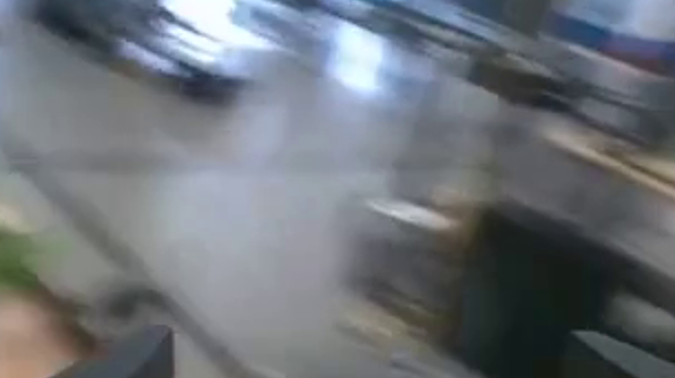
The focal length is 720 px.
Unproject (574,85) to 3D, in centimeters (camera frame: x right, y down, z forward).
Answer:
(110.1, -48.2, 345.8)

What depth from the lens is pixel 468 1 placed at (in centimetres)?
365.6

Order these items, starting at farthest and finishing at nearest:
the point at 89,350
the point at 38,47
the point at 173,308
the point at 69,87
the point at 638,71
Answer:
the point at 38,47, the point at 69,87, the point at 638,71, the point at 173,308, the point at 89,350

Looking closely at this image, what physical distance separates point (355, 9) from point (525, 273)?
2.173 m

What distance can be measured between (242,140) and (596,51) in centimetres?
176.5

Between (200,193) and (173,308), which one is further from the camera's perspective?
(200,193)

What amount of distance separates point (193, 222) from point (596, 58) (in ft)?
6.607

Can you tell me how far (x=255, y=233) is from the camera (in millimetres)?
2828

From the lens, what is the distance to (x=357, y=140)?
3.859 m

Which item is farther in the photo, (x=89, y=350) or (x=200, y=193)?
(x=200, y=193)

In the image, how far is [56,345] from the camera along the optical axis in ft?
2.008

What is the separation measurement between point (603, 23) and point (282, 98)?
1651mm

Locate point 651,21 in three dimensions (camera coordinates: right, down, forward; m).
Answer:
(1.423, -0.760, 3.380)

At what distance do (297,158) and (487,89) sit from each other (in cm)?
100.8

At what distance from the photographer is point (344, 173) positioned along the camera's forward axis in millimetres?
3725

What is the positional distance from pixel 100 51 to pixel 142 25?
295mm

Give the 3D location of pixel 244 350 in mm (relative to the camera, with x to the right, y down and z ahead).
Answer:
(-271, 468, 2073)

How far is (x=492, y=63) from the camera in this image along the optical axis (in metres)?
3.615

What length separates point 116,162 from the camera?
2.976m

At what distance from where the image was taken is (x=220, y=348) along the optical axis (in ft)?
6.694

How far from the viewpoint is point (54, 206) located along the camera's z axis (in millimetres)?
2447

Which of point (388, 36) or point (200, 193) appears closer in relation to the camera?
point (200, 193)

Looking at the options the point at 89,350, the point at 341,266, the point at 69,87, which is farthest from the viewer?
the point at 69,87
